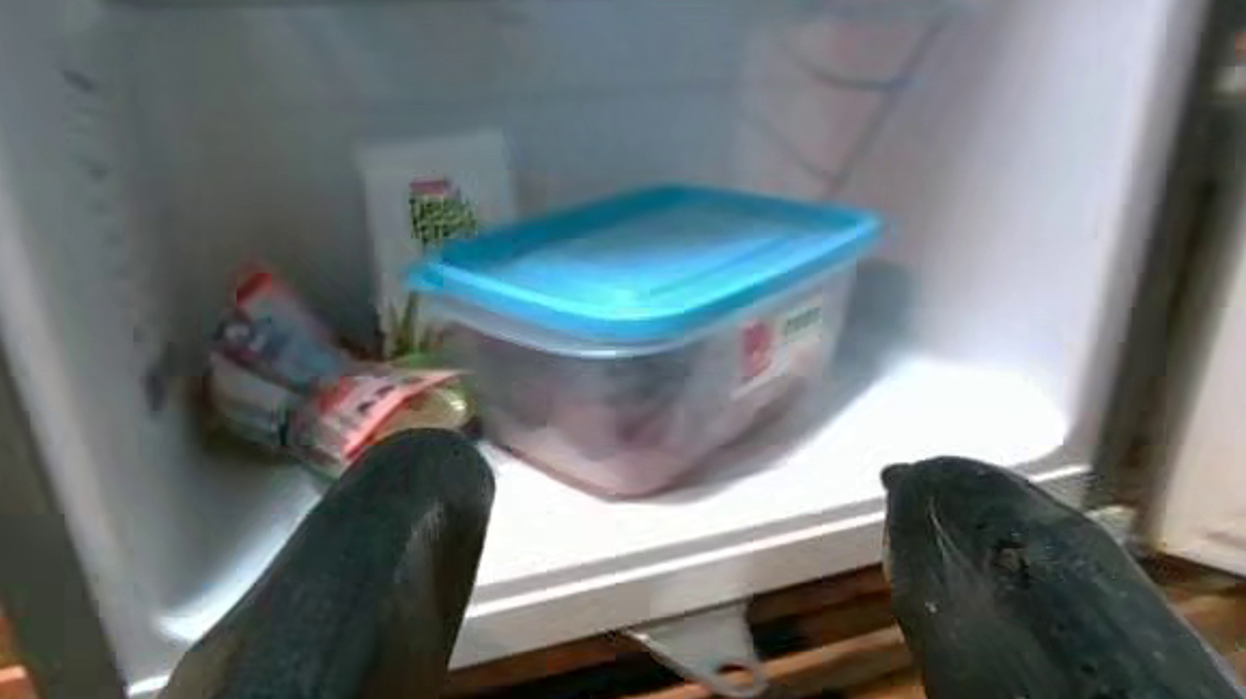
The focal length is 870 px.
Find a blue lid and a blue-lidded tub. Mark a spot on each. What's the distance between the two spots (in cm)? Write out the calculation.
Blue lid: at (646, 265), depth ≈ 32.4 cm
Blue-lidded tub: at (627, 330), depth ≈ 27.6 cm
Gap in the image plane ≈ 2.9 cm
Depth gap = 32.4 - 27.6 = 4.8 cm
Distance = sqrt(gap in the image plane^2 + depth gap^2) = sqrt(2.9^2 + 4.8^2) = 5.6 cm
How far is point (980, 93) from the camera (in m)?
0.352
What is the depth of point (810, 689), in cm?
29.7
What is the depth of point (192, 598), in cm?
27.7
